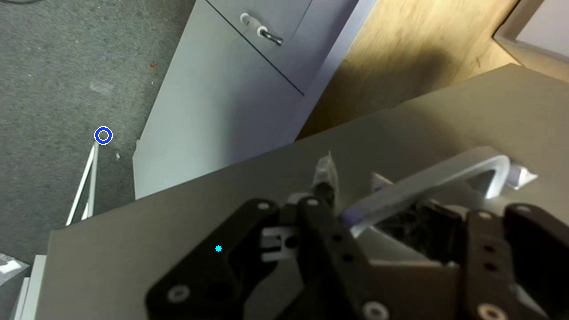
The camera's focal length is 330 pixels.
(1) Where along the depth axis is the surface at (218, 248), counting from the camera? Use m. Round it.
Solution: 0.10
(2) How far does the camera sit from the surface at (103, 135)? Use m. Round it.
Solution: 1.25
